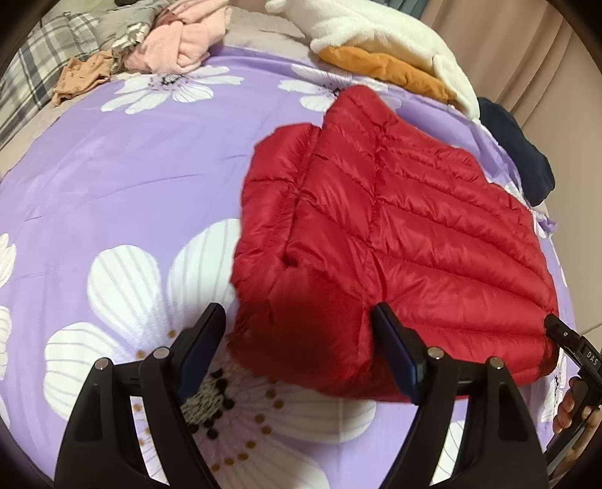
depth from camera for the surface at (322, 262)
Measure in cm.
10.5
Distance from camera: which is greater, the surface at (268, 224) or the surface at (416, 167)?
surface at (416, 167)
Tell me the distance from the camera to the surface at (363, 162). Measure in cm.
14.4
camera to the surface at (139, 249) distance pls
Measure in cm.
14.2
